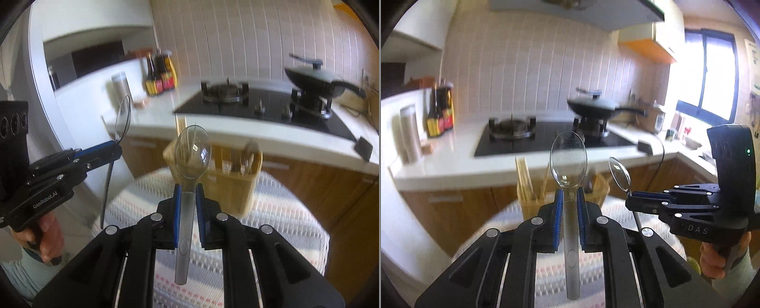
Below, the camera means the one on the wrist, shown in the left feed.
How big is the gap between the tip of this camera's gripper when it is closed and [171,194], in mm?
276

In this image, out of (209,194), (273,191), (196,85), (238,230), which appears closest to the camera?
(238,230)

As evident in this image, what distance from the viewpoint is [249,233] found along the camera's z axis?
6.8 cm

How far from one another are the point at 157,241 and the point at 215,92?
64.5 cm

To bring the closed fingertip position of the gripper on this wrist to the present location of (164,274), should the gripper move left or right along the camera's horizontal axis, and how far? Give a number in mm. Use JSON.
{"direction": "left", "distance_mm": 53}

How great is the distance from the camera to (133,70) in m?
0.69

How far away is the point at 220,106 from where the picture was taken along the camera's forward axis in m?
0.52

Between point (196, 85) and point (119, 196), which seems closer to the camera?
point (119, 196)

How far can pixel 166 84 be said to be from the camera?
827 mm

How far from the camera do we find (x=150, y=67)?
717 mm

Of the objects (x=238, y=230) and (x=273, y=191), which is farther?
(x=273, y=191)

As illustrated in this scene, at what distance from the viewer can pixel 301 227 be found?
228 mm

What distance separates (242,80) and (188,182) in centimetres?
87.5

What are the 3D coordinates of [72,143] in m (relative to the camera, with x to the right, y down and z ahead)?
(-0.496, -0.046, 0.475)

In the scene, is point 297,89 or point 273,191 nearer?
point 273,191

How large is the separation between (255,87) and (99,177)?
3.219ft

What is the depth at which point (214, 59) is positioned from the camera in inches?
29.85

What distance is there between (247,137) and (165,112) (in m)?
0.34

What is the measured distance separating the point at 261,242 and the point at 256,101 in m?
0.58

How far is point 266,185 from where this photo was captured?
0.34 meters

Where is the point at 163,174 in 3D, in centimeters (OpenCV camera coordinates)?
(-8.0, 6.5, 45.5)

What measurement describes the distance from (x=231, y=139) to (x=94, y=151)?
0.34 m

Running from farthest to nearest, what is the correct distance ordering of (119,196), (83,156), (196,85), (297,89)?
(196,85) → (297,89) → (119,196) → (83,156)

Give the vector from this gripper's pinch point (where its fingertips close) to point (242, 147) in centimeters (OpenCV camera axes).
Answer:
(10.1, -4.8, 13.5)

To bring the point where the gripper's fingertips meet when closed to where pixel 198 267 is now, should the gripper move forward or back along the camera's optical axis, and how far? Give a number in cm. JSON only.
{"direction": "forward", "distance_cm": 10.0}

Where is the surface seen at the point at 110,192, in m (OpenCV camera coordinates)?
(-0.439, 0.219, 0.713)

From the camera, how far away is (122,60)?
75.1 centimetres
